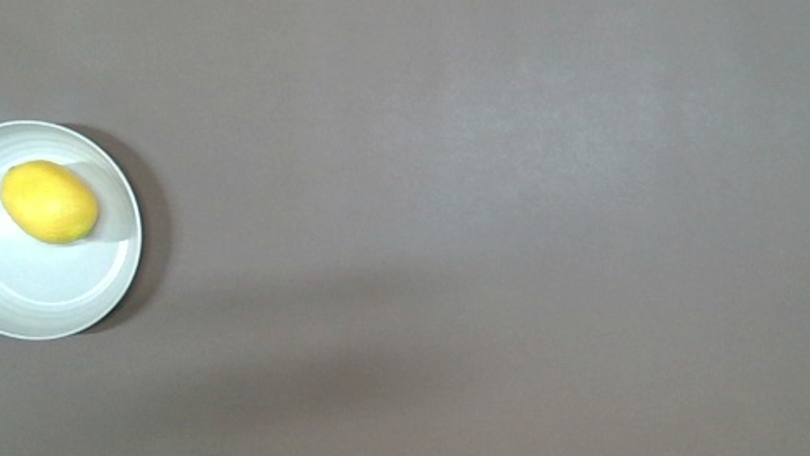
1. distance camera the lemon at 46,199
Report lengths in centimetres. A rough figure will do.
The lemon at 46,199 appears at a camera distance of 53cm.
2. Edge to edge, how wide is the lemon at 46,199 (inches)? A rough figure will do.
The lemon at 46,199 measures 3in across.
